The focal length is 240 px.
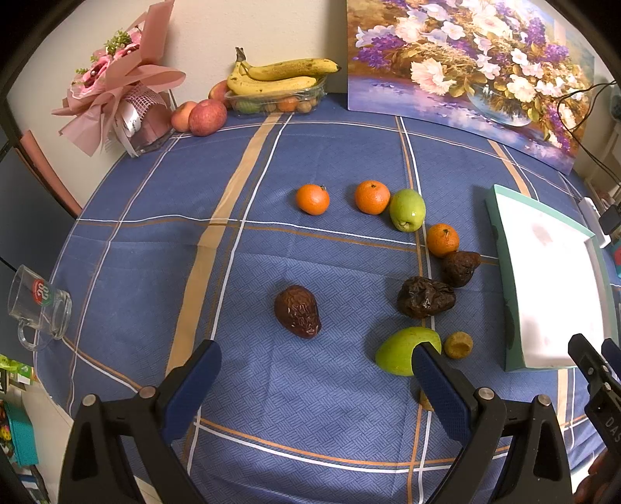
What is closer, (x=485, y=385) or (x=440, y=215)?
(x=485, y=385)

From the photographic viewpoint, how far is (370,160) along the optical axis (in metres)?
0.286

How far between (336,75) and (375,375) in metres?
0.532

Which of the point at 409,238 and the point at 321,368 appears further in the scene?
the point at 409,238

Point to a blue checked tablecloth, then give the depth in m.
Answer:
(310,163), 0.290 m

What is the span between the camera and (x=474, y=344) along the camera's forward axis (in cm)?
17.9

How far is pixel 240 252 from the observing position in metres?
0.236

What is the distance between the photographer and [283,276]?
8.70 inches

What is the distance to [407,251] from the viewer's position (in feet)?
0.740

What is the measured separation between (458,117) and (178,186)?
1.637 feet

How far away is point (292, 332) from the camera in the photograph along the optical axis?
18.7 centimetres

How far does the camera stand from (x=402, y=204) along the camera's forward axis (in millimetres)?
215

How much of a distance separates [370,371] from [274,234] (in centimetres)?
16.1

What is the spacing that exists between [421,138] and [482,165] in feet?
0.359

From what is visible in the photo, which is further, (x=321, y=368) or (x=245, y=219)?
(x=245, y=219)

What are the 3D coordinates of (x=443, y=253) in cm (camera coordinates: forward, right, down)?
(20.5, 12.4, -1.8)

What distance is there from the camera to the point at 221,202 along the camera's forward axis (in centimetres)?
27.0

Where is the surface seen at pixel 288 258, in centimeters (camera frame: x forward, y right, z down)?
(22.9, -2.4, -1.3)
